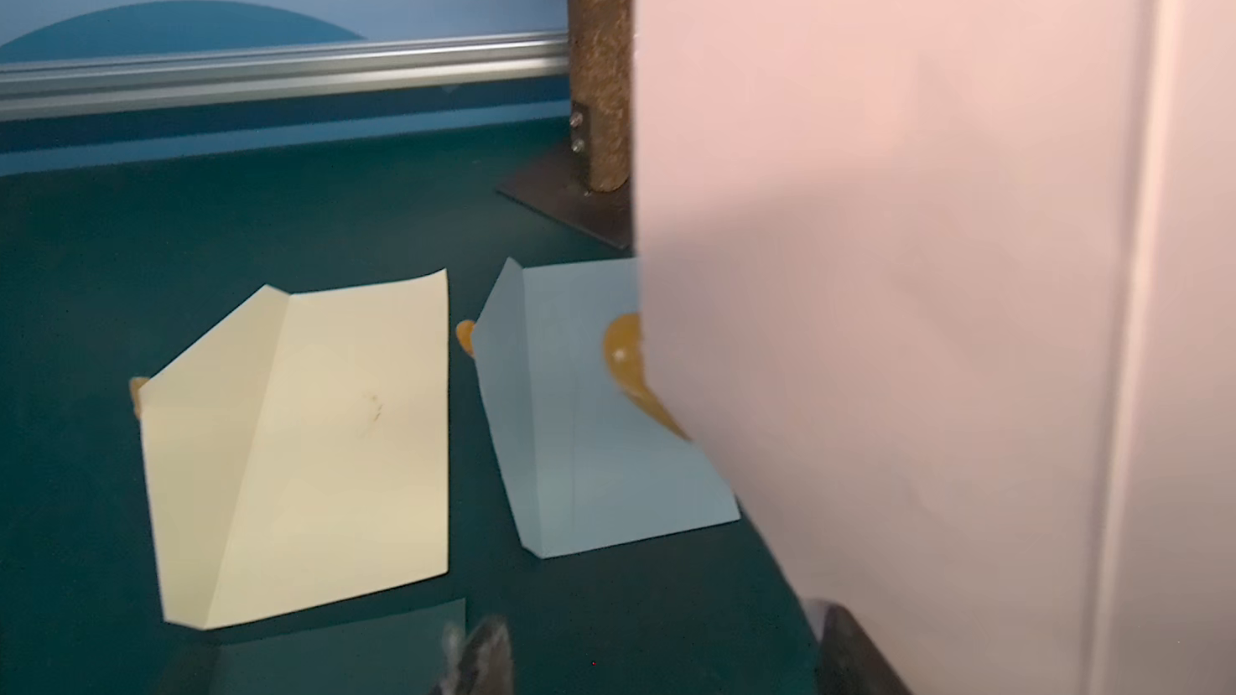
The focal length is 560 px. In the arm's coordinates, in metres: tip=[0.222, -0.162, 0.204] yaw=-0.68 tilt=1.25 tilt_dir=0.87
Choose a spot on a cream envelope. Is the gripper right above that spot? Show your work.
Cream envelope: at (293, 419)
Where the gripper would land: below the picture
Offset right in the picture: about -0.209 m
Offset up in the picture: about 0.160 m
Picture right, in the arm's axes = (cos(yaw), sin(yaw)) = (cos(-0.68), sin(-0.68)) = (0.778, -0.629)
Picture up, in the arm's axes = (-sin(yaw), cos(yaw)) = (0.629, 0.778)
Move = offset right * picture right + offset up * picture up = -0.209 * (0.778, -0.629) + 0.160 * (0.629, 0.778) = (-0.062, 0.256) m
Target = tip + move = (0.222, -0.162) + (-0.062, 0.256) = (0.160, 0.094) m
Distance to move = sqrt((-0.062)^2 + 0.256^2) = 0.263 m
Lined up (within 0.02 m)? 0.263 >= 0.02, so no
